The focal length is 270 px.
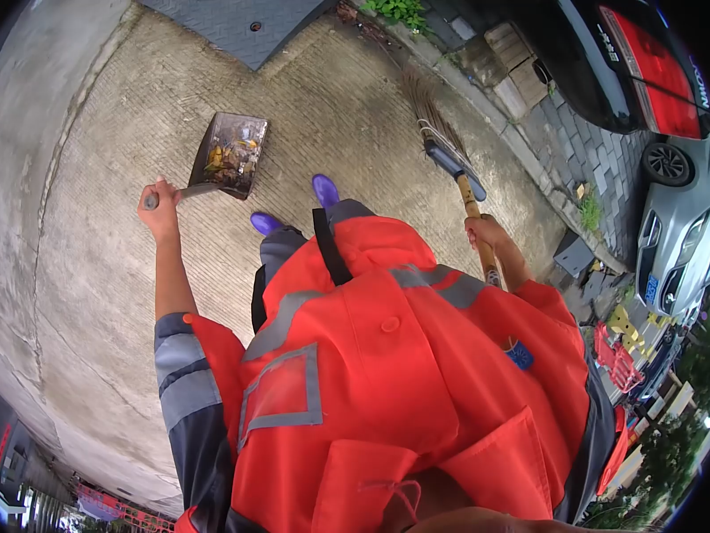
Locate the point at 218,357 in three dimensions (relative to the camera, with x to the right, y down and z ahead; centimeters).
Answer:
(-16.1, 10.8, 28.0)

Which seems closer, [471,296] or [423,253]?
[471,296]

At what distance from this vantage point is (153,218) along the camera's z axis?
1.094 feet

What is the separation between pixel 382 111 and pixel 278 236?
0.724 metres

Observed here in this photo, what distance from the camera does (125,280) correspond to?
43.23 inches

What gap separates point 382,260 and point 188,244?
1.115 metres

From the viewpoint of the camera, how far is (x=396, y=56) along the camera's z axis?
3.031 ft

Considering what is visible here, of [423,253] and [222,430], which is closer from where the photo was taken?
[222,430]

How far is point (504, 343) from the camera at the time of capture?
23.5 cm

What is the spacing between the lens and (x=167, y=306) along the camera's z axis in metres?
0.302

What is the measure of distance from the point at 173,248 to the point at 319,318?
0.276 metres

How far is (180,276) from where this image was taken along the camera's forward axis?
34.5 cm

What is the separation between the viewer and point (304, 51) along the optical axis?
85.2 cm

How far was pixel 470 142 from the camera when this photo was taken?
1175mm

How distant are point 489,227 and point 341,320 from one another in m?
0.367

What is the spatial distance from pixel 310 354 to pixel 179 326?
0.195 m

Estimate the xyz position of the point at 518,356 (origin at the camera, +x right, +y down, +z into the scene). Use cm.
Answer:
(15.7, 8.3, 21.7)

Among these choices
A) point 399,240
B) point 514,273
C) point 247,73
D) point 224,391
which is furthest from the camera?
point 247,73

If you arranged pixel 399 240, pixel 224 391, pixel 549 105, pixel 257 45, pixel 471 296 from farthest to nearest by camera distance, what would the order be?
pixel 549 105
pixel 257 45
pixel 399 240
pixel 471 296
pixel 224 391

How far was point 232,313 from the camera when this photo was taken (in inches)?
52.35

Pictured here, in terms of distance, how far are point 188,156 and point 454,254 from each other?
141.5cm

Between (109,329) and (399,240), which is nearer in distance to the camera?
(399,240)

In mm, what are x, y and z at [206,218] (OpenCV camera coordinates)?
(-679, -227, 1110)
